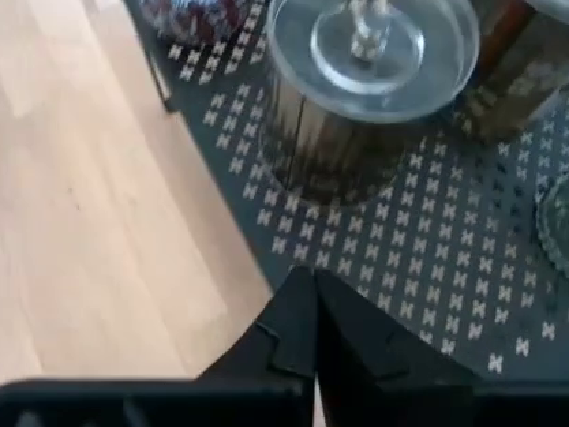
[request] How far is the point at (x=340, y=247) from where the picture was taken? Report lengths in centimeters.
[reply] 22.2
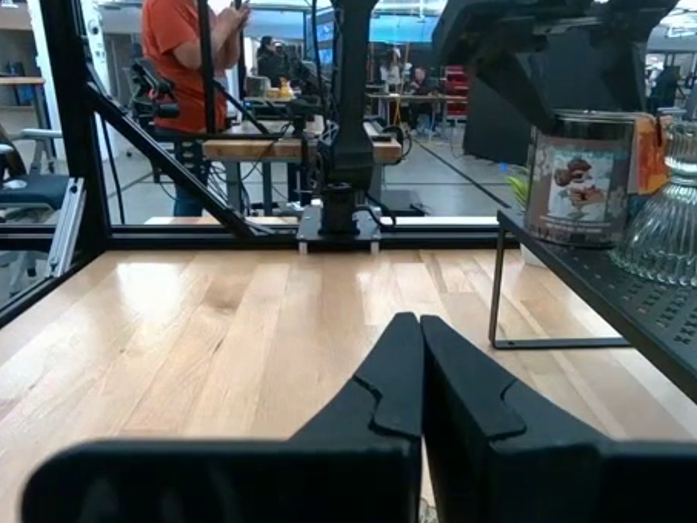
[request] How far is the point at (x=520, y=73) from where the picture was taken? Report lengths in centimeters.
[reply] 35.8
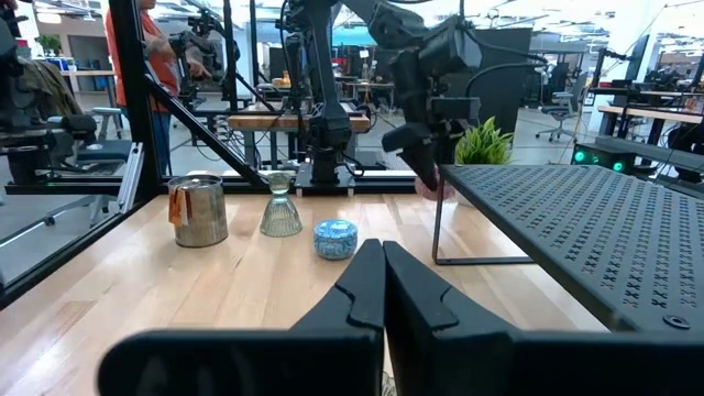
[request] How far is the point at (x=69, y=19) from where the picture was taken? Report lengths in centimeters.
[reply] 380.1
